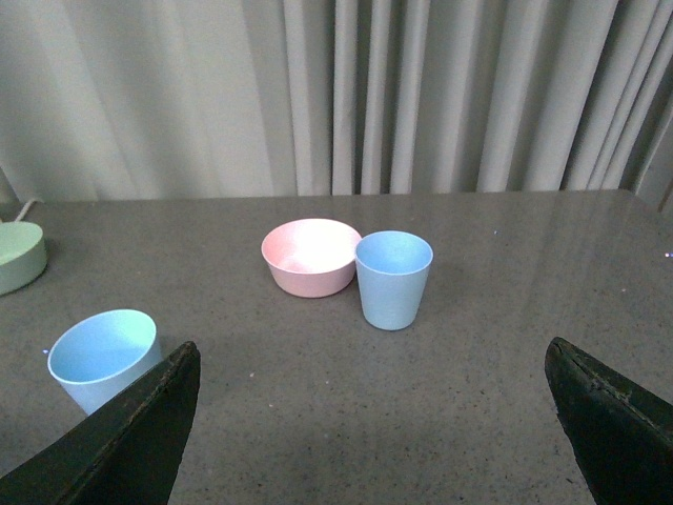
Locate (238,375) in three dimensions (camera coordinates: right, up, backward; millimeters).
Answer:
(-92, -110, -391)

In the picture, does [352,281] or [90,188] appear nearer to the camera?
[352,281]

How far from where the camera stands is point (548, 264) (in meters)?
0.538

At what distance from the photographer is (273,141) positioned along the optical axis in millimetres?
665

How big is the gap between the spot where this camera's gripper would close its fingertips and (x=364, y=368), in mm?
307

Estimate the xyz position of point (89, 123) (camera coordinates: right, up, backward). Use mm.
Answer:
(-387, 210, -651)

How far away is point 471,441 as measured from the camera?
331 mm

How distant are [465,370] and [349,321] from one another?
128mm

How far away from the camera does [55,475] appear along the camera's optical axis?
0.198 feet

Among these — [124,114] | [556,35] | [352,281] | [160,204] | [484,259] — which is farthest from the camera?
[160,204]

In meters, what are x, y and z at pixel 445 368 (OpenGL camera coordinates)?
(0.102, -0.105, -0.394)

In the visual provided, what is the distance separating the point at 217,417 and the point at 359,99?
0.490m

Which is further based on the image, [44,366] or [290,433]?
[44,366]

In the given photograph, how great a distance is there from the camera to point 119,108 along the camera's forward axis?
2.087 feet

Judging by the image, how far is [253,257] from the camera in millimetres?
563

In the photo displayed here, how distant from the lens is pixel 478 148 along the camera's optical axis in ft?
2.332

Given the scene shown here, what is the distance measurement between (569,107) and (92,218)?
761mm

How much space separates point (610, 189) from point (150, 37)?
776mm

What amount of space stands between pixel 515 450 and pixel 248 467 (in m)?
0.207

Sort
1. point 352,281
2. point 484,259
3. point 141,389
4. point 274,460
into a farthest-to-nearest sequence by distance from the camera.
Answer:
1. point 484,259
2. point 352,281
3. point 274,460
4. point 141,389

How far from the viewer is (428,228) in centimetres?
62.1

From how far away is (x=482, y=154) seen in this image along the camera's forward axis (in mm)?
708

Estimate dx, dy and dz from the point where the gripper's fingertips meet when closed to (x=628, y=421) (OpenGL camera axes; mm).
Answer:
(44, -7, 26)

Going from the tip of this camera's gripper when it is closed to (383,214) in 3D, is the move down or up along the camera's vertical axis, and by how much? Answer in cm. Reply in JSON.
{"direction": "up", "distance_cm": 9.1}

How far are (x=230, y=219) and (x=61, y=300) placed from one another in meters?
0.254

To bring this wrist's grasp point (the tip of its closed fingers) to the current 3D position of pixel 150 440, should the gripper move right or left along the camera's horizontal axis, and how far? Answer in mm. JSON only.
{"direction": "left", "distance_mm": 42}

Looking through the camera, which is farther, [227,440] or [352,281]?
[352,281]
